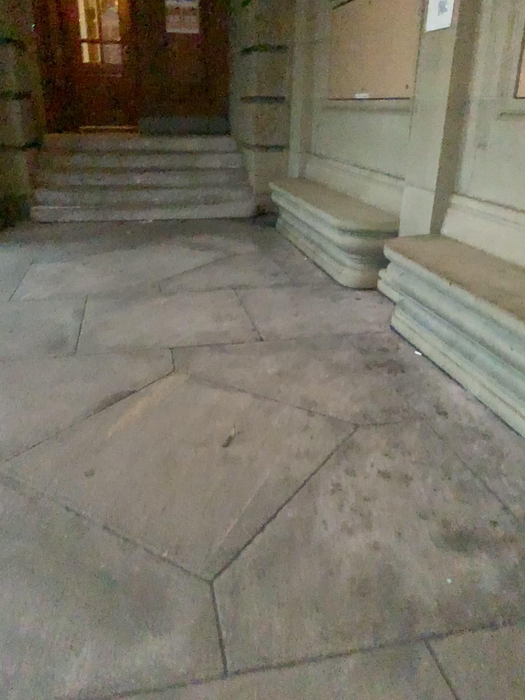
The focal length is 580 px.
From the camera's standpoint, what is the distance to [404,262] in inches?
121

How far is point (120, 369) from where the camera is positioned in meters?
2.85

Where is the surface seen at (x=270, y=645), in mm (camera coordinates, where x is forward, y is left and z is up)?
(1401, -23, -735)

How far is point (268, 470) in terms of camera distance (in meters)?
2.08

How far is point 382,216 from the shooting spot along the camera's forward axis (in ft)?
13.4

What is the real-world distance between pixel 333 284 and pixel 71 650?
126 inches

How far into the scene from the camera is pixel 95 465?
210 cm

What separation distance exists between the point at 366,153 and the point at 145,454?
3434 mm

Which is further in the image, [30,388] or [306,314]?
[306,314]

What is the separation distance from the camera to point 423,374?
2818mm

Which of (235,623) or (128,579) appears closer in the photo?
(235,623)

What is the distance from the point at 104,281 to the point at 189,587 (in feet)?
9.88

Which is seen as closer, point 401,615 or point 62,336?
point 401,615

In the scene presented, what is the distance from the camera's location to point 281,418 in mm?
2430

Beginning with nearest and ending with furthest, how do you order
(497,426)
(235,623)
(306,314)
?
(235,623), (497,426), (306,314)

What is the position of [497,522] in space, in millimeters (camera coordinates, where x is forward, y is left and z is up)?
(1820, -744, -567)

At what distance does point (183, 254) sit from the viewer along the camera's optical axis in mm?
4961

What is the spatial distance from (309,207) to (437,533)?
348 cm

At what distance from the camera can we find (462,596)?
5.07 feet

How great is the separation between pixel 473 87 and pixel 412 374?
1.62 meters

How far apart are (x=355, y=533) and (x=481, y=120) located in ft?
7.87

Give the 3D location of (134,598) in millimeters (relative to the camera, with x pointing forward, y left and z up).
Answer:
(1526, 337, -677)

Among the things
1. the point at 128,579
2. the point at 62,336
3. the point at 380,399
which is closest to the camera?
the point at 128,579
